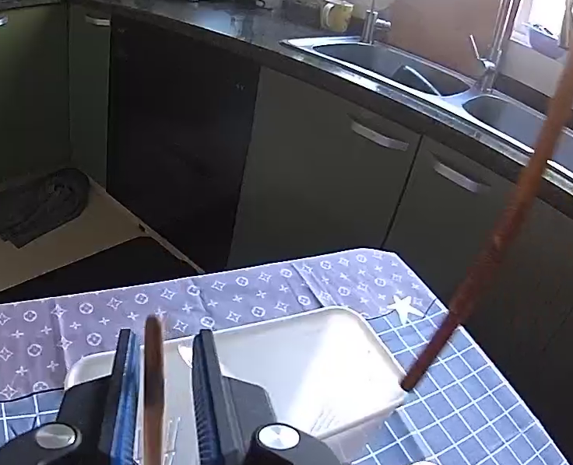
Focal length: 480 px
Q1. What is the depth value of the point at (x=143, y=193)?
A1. 1.529 m from the camera.

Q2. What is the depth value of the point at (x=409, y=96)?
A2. 0.902 m from the camera.

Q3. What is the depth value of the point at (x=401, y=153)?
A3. 0.893 m from the camera.

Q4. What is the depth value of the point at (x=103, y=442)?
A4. 0.070 m from the camera.

